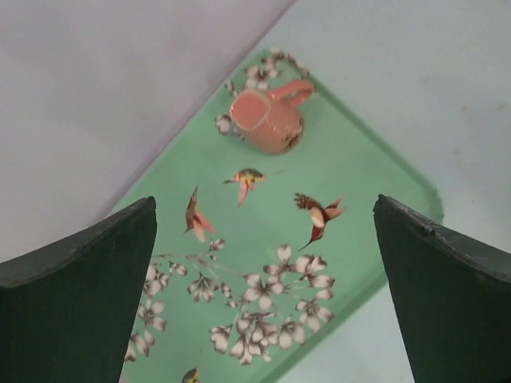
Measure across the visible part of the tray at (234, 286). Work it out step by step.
Actual span ≈ 31.6 cm
Opposite edges: (153, 164), (331, 331)
Span in pixels = sqrt((331 - 153)^2 + (331 - 164)^2) = 244 px
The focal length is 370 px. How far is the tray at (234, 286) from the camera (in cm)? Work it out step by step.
Depth = focal length * actual span / span in pixels = 370 * 31.6 / 244 = 47.9 cm
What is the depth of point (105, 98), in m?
0.407
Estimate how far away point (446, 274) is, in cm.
8.8
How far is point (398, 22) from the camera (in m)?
0.427
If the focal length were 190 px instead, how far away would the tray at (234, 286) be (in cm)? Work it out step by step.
Depth = focal length * actual span / span in pixels = 190 * 31.6 / 244 = 24.6 cm
